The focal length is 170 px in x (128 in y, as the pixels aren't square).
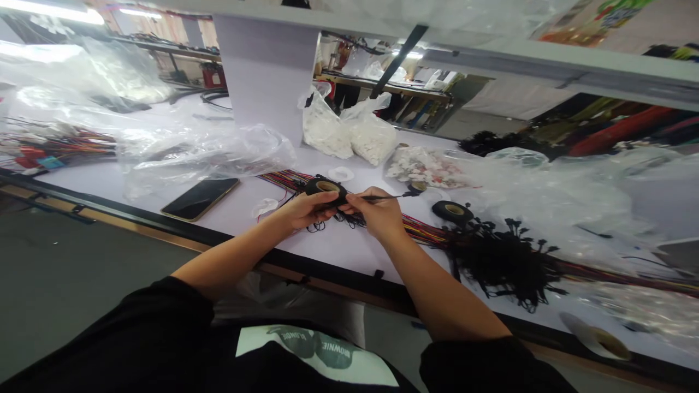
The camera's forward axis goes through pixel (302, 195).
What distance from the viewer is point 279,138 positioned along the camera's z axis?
18.94 inches

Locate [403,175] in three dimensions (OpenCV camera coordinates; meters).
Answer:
(0.292, -0.077, 0.497)

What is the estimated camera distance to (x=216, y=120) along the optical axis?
57.8cm

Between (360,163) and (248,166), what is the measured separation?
0.35m

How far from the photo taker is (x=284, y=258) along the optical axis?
0.31m

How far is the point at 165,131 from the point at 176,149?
89 millimetres

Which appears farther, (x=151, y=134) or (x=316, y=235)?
(x=151, y=134)

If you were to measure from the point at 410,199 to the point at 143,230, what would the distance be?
2.064 ft

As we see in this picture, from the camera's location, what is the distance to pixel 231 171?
1.428 ft

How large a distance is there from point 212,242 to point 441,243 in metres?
0.46

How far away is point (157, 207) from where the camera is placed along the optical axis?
13.30 inches

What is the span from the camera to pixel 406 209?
17.73 inches

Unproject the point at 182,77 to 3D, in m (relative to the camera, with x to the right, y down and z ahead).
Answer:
(-1.807, -2.347, 2.603)

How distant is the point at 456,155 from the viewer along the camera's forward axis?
46.8cm

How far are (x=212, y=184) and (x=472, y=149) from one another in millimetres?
963

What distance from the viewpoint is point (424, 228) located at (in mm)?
377

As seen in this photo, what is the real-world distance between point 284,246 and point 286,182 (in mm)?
211

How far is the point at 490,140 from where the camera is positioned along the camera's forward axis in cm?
69.7

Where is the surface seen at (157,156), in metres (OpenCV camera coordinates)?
(-0.342, -0.121, 0.410)
